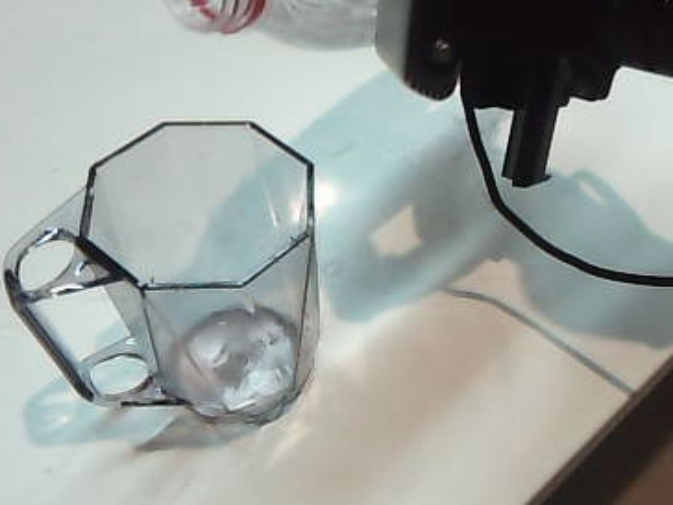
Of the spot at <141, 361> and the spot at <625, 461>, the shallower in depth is the spot at <141, 361>.
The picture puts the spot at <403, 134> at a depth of 46.1cm.
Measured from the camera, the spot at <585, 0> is 31.0cm away.
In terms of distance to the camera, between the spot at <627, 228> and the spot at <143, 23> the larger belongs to the spot at <143, 23>.
